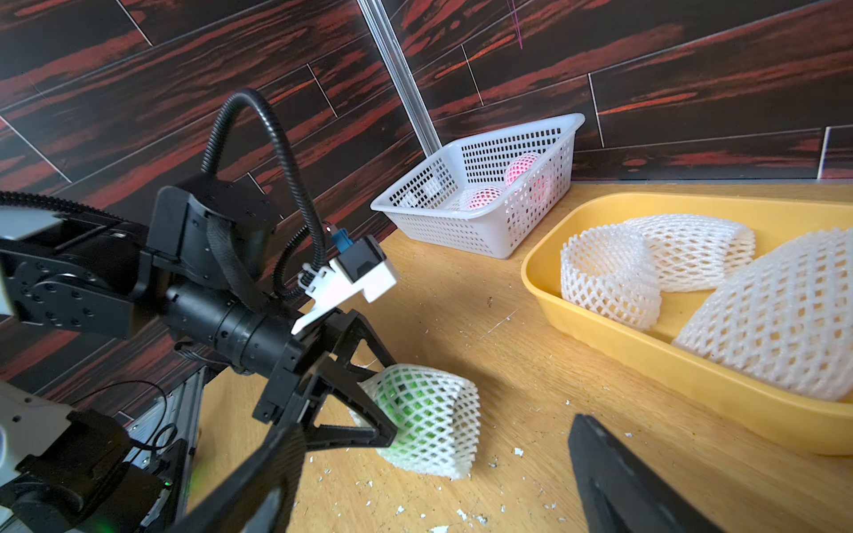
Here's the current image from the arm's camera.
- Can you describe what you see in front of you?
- A black robot arm holds a white foam net sleeve with something green inside on a wooden table, near a yellow tub of more foam netting and a white plastic basket.
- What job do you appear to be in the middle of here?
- Handling items in foam netting
- which way to nudge the arm for the tray at (x=645, y=355), left or right
- right
- How far is the tray at (x=645, y=355) from me, looking through this camera (metres)?
- about 0.213 meters
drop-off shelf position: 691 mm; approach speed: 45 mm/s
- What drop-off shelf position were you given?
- 691 mm
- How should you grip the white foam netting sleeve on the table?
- Close the gripper gently, because the netting is soft and whatever is inside could be squashed.
